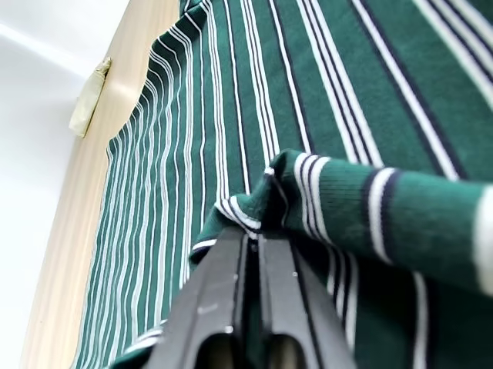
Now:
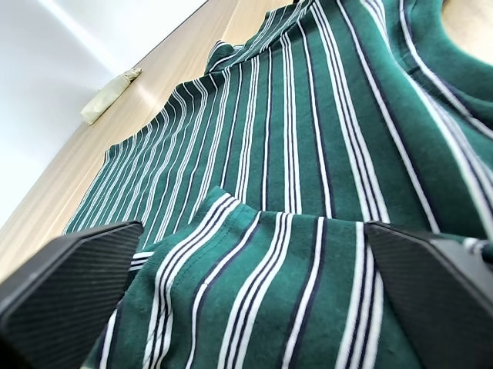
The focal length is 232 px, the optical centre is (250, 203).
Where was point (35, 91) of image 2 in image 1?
[17, 121]
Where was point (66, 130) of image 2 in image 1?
[63, 151]
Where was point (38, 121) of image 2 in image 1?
[33, 151]
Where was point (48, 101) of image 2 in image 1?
[34, 127]
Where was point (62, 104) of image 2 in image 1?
[48, 126]
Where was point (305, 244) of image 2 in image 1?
moved
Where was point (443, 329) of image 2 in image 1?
on the gripper
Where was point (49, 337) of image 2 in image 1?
on the gripper
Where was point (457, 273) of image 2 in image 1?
on the gripper
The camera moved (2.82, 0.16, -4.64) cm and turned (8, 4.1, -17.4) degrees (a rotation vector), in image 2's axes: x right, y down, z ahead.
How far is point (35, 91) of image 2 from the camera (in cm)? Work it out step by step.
In image 1: (17, 121)
Lens distortion: small
Without the rotation = (17, 121) rotated by (-8, -4.1, 17.4) degrees = (29, 83)
Shift in y = 83 − 91 = -8 px, too small to triangulate
Depth by eye ≈ 67.5 cm
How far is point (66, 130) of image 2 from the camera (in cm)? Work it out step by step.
In image 1: (63, 151)
Lens distortion: small
Without the rotation = (63, 151) rotated by (-8, -4.1, 17.4) degrees = (63, 125)
Shift in y = 125 − 130 = -5 px, too small to triangulate
Depth by eye ≈ 74.3 cm
